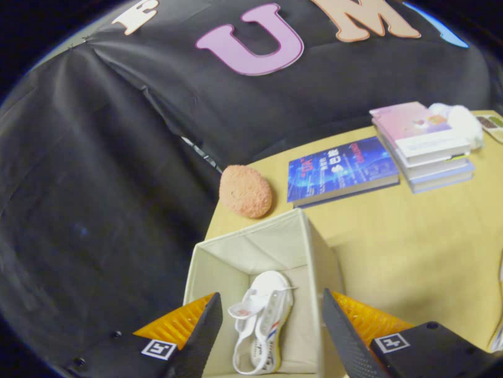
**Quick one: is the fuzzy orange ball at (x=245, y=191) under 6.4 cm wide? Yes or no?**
no

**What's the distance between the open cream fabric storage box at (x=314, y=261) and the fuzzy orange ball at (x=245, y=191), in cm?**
About 33.9 cm apart.

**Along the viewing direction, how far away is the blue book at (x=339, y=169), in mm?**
The blue book at (x=339, y=169) sits about 447 mm away.

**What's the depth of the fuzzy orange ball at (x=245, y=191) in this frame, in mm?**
Depth: 494 mm.

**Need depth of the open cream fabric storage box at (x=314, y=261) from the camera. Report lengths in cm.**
It's about 20.0 cm away.

